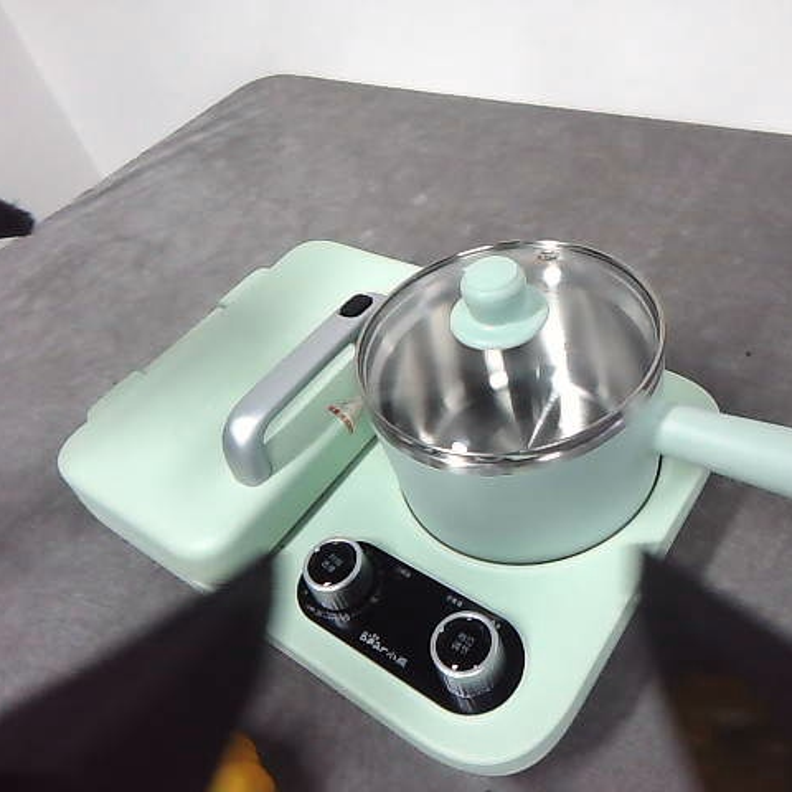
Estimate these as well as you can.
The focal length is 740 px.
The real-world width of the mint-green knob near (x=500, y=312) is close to 43 millimeters.
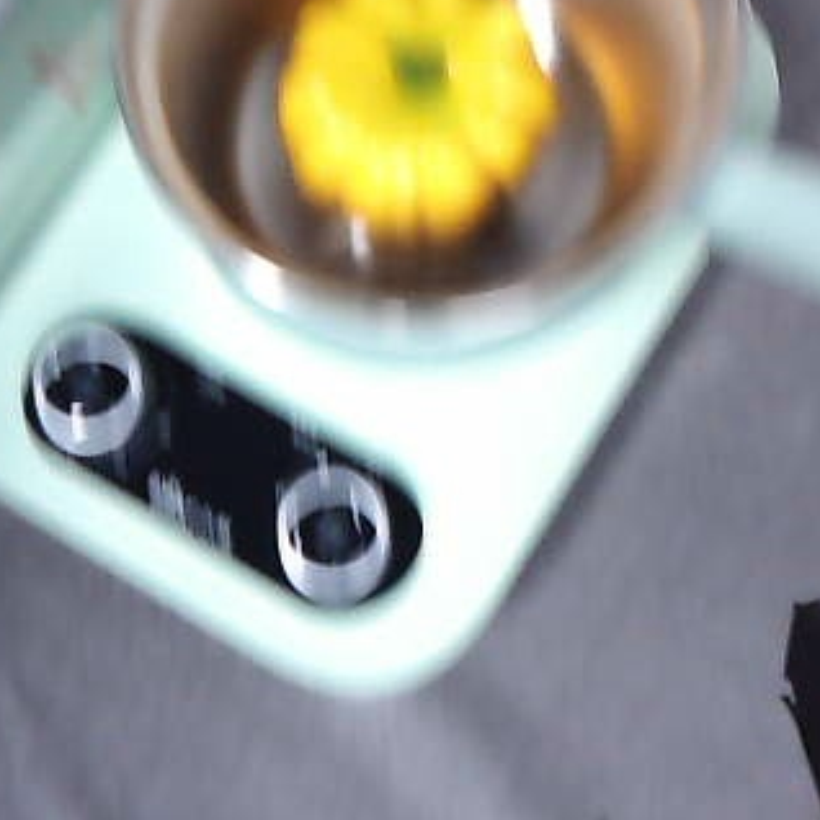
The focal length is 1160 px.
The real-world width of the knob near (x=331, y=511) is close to 33 millimeters.
